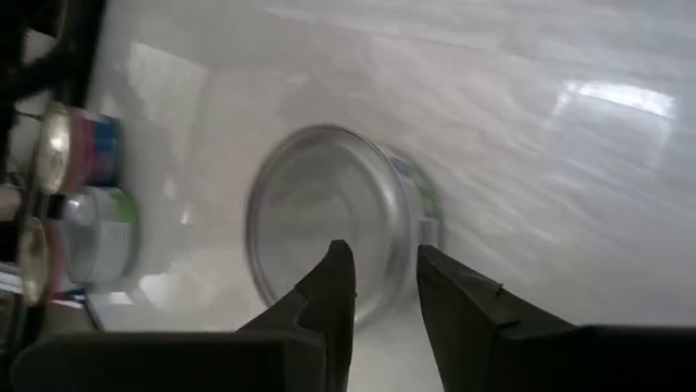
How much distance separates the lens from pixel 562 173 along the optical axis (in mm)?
121

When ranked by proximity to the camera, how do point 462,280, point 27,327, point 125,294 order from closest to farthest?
point 462,280 → point 125,294 → point 27,327

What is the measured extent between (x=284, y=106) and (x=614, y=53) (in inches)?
6.14

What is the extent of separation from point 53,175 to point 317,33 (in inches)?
11.65

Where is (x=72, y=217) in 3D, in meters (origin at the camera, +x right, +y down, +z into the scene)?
(-0.256, 0.018, 0.318)

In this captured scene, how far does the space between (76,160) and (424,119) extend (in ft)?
1.04

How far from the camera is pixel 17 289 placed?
36.8 centimetres

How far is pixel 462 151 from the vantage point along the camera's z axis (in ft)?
0.47

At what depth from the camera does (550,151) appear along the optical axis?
124 millimetres

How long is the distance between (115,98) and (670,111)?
0.42m

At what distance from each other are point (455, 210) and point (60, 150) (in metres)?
0.36

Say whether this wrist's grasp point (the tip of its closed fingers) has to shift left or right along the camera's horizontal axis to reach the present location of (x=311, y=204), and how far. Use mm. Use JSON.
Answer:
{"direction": "left", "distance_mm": 28}

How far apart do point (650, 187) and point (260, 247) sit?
14.8 cm

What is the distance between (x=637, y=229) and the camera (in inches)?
4.28

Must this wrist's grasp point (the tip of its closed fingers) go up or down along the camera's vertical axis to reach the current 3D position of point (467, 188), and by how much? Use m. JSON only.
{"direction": "up", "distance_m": 0.022}

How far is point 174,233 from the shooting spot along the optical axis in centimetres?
27.2

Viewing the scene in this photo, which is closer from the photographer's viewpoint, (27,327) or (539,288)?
(539,288)

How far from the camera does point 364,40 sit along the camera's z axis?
174mm

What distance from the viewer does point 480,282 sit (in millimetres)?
77

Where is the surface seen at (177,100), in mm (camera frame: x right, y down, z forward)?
(-139, -77, 279)

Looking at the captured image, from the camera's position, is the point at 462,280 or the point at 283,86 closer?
the point at 462,280

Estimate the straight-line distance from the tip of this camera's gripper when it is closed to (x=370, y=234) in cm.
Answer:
2.7

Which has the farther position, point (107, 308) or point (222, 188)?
point (107, 308)

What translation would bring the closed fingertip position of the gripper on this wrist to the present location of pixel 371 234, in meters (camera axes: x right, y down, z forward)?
(-0.003, -0.004, 0.025)

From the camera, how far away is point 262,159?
21.4 cm

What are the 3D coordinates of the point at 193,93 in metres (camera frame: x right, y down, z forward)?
(-0.121, -0.079, 0.265)

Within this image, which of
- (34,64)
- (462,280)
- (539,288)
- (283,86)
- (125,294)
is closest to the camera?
(462,280)
